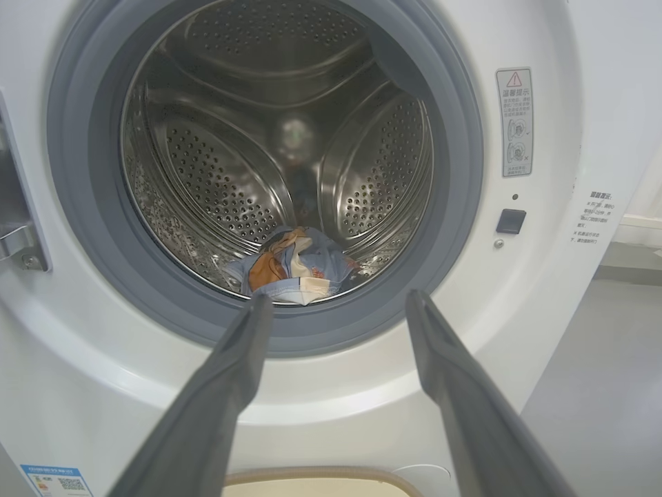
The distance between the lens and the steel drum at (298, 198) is 63.3 cm.
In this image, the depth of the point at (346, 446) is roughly 38.6 cm.
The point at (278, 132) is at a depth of 58.9 cm.
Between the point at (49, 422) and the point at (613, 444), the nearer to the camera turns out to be the point at (49, 422).
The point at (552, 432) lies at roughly 61.7 cm from the camera.
